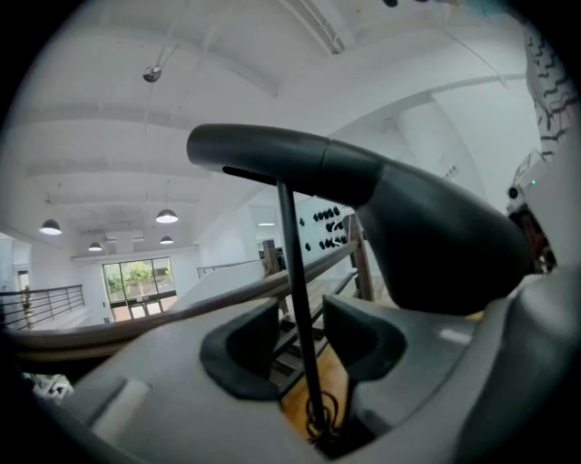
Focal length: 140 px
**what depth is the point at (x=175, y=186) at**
That's 3.23 metres.

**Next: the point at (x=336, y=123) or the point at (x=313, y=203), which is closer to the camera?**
The closer one is the point at (x=336, y=123).

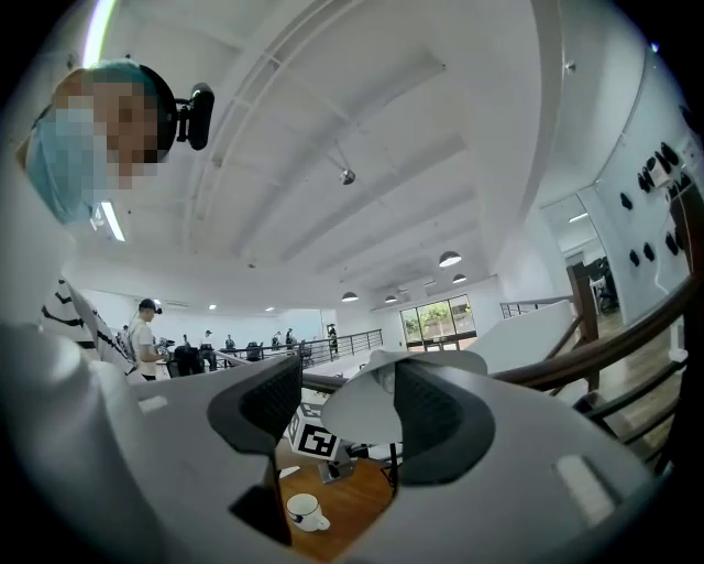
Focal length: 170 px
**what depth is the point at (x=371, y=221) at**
That's 4.00 metres.

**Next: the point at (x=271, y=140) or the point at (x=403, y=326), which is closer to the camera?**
The closer one is the point at (x=271, y=140).

